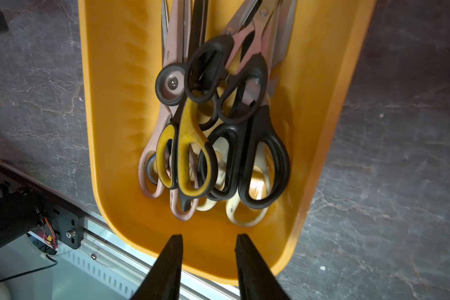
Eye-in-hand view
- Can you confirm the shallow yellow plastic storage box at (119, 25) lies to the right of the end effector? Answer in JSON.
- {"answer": false}
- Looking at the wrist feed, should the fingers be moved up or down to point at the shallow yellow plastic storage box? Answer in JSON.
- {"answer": "up"}
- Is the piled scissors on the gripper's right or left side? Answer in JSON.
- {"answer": "left"}
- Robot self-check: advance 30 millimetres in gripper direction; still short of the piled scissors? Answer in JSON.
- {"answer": true}
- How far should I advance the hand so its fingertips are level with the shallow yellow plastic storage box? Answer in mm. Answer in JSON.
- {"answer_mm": 98}
